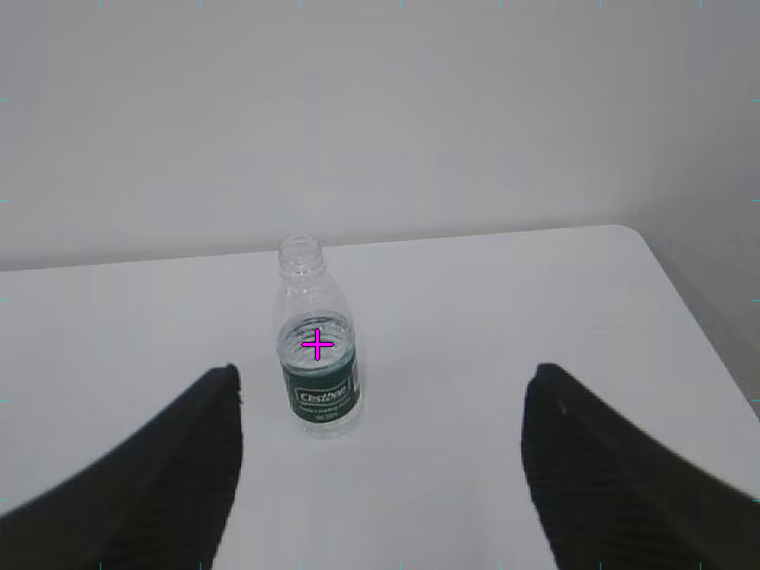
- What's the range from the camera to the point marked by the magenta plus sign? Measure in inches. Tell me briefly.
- Roughly 16.7 in from the viewpoint.
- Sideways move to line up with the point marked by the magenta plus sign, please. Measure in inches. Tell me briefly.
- Something like 1.5 in to the left.
